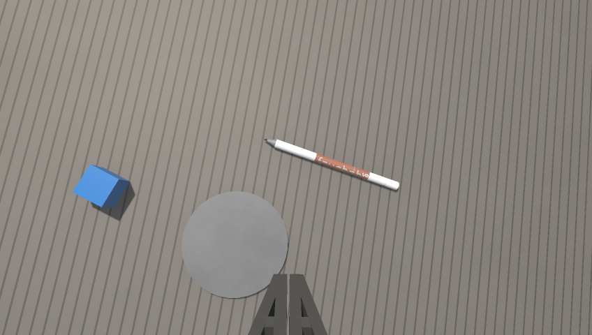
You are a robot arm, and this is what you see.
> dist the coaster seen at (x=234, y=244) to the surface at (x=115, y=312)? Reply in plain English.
I'd say 107 mm.
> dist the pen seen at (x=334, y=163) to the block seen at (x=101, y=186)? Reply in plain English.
I'd say 186 mm.
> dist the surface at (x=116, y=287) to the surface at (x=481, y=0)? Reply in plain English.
I'd say 430 mm.
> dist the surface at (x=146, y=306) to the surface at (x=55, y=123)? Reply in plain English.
I'd say 168 mm.
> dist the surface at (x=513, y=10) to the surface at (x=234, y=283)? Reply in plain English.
I'd say 378 mm.
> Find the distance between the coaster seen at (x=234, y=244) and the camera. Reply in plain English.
It's 288 mm away.
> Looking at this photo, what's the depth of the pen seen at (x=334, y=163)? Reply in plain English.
Estimated at 303 mm.
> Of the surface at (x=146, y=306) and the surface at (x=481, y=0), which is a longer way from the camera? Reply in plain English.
Looks like the surface at (x=481, y=0).
